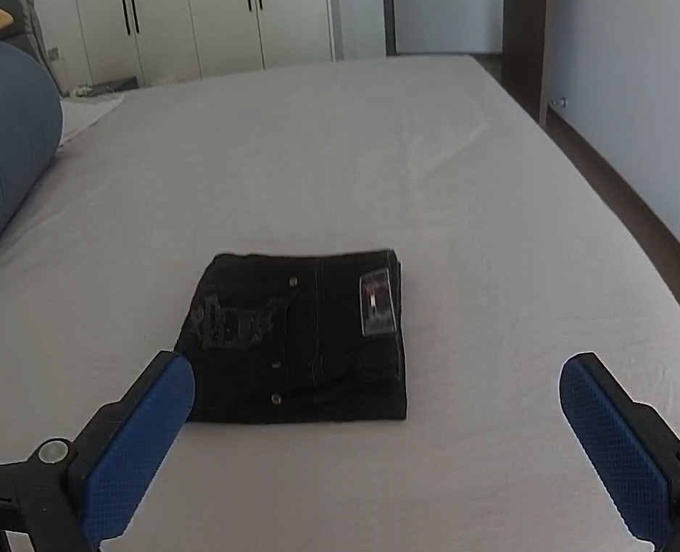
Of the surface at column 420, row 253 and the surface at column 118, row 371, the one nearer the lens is the surface at column 118, row 371.
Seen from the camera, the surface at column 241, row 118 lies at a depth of 119.2 centimetres.
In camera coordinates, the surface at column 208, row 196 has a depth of 84.8 centimetres.
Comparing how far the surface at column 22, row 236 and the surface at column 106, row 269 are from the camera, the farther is the surface at column 22, row 236.
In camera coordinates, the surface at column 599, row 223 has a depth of 66.5 centimetres.
